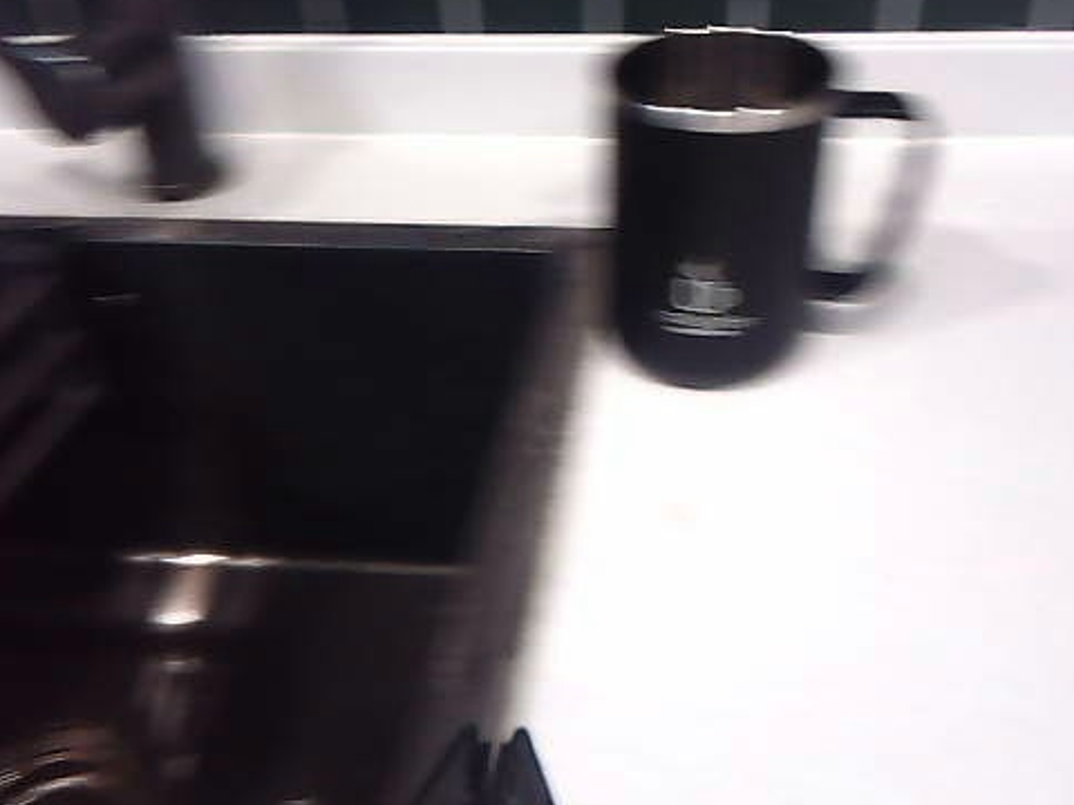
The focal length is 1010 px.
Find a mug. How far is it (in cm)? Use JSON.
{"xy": [726, 193], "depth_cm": 33.0}
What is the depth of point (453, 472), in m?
0.53
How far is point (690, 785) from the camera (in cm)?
25.2
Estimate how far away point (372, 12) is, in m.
0.56
